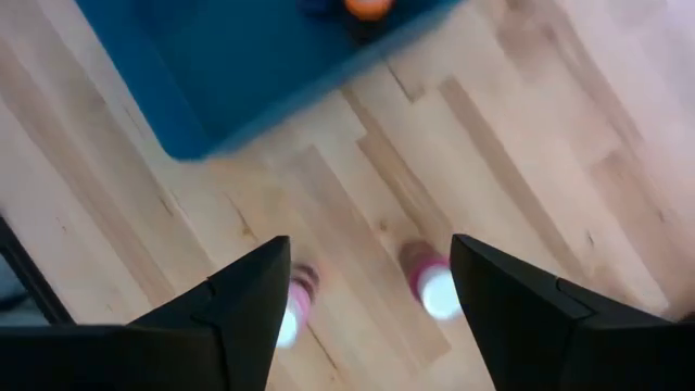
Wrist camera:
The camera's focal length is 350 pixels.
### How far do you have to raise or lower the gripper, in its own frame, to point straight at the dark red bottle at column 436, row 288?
down 6.9 centimeters

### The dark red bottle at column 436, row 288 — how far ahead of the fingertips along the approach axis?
7.8 centimeters

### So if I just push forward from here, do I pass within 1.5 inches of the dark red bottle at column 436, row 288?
no

